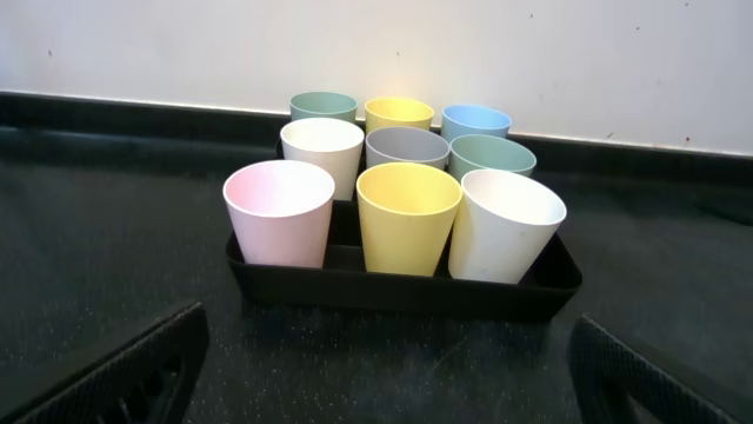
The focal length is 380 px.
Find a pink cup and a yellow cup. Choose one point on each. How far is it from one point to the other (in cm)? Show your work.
Pink cup: at (278, 192), depth ≈ 30.2 cm
Yellow cup: at (408, 193), depth ≈ 31.6 cm
Gap in the image plane ≈ 10.5 cm
Depth gap = 31.6 - 30.2 = 1.4 cm
Distance = √(gap in the image plane² + depth gap²) = √(10.5² + 1.4²) = 10.6 cm
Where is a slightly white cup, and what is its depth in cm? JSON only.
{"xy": [498, 257], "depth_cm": 27.0}
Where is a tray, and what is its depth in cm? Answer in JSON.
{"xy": [338, 286], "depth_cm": 27.9}
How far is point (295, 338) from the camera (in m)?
0.269
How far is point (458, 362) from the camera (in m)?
0.261
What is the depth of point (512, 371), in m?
0.257
